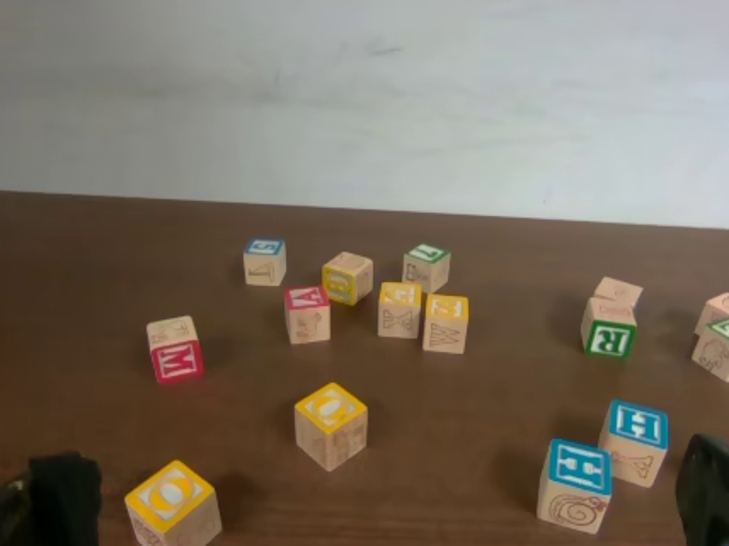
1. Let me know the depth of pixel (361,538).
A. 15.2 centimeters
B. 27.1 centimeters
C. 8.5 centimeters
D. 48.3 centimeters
B
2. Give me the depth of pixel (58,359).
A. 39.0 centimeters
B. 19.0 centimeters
A
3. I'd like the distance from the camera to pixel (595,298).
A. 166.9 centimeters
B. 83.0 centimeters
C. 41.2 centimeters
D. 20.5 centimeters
C
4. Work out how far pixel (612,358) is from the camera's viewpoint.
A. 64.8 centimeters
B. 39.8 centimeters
B
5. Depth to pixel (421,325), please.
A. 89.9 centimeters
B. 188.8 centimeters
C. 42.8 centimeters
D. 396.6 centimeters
C
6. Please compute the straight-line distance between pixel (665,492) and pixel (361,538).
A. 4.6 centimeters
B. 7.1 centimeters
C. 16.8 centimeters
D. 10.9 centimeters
C
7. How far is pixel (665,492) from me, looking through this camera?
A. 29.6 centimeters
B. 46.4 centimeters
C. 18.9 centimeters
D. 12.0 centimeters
A
